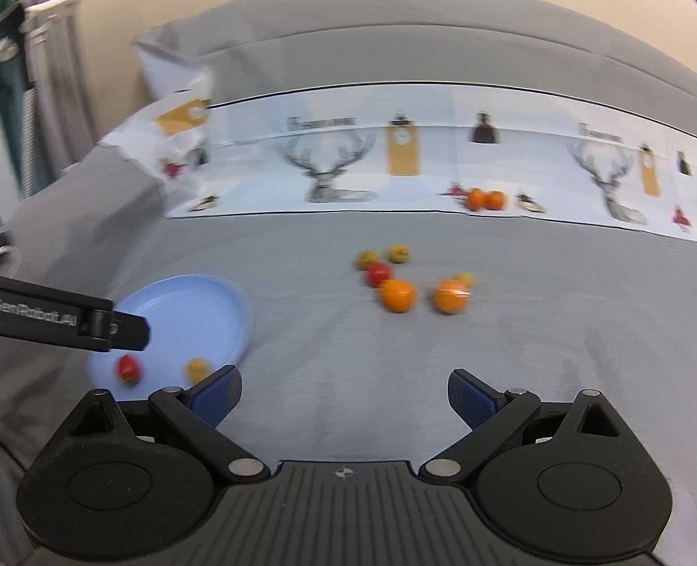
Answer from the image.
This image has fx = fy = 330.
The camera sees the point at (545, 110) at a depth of 523 millimeters.
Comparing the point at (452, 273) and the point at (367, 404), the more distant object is the point at (452, 273).
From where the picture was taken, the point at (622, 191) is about 533 millimeters away.
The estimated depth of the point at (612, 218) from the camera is 508 millimeters.
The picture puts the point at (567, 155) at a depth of 549 millimeters.
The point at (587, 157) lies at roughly 540 millimeters from the camera.
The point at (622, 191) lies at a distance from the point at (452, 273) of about 523 millimeters.
